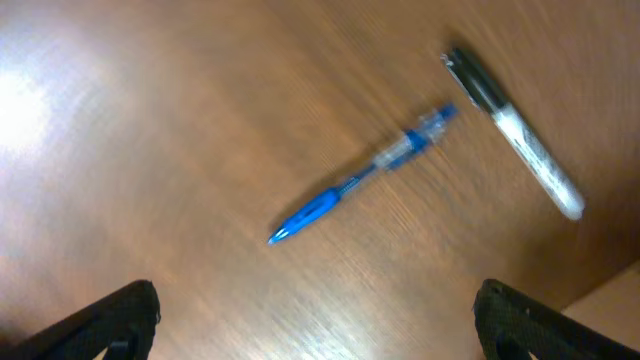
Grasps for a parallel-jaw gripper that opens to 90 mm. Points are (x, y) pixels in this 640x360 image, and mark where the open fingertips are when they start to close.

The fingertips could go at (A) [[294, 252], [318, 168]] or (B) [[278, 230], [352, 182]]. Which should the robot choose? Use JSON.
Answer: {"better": "A", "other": "slips"}

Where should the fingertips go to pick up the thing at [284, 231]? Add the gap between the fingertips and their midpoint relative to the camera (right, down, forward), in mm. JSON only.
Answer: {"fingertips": [[291, 193], [321, 231]], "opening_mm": 34, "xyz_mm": [-10, 21, 218]}

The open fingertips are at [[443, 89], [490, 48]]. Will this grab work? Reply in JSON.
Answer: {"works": false, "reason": "off_balance"}

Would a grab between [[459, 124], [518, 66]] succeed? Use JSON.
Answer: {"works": true}

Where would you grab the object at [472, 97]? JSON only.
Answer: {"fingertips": [[493, 153], [541, 116]]}

